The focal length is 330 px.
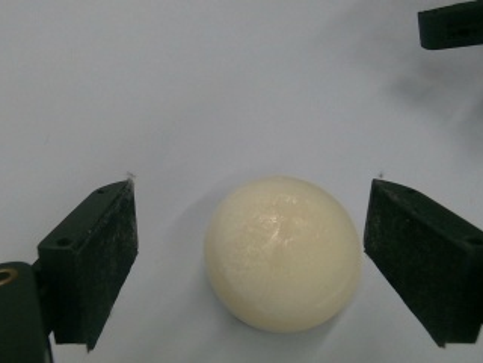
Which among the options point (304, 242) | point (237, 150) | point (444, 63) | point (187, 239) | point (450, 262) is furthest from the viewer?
point (444, 63)

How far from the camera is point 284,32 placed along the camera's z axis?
26.4 centimetres

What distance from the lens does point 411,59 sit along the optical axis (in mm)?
252

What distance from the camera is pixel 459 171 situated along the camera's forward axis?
199mm

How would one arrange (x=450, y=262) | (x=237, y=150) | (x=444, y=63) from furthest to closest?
(x=444, y=63) → (x=237, y=150) → (x=450, y=262)

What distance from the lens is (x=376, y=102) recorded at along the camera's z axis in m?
0.23

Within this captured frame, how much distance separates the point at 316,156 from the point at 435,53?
143 mm

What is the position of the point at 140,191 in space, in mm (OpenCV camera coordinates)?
(-57, 6, 180)

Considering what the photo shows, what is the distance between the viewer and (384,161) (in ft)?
0.66

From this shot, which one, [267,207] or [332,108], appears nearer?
[267,207]

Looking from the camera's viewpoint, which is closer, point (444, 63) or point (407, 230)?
point (407, 230)

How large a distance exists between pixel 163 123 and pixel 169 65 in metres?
0.06

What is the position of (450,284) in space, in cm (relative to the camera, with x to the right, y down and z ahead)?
(4.4, 2.2, 7.2)

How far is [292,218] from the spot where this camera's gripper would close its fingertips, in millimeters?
32

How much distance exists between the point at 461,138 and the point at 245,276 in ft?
0.57

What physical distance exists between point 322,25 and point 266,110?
4.32 inches

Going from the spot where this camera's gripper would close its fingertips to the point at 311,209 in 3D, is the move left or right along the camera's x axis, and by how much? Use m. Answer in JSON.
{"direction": "right", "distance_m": 0.028}

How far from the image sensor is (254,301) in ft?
0.41

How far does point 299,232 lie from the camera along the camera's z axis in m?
0.13

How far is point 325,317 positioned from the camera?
5.07 inches

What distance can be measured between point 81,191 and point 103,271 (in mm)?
120

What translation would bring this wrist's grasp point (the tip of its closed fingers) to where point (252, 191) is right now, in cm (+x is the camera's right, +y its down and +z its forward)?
(0.3, -0.2, 3.2)

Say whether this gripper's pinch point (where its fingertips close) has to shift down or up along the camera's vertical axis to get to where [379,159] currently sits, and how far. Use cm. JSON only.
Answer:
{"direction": "up", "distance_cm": 1.9}

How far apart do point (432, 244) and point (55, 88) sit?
0.24 meters

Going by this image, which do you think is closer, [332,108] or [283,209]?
[283,209]

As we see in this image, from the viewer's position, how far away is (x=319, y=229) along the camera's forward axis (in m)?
0.14

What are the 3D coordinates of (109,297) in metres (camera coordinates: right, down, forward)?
(-0.032, 0.028, 0.077)
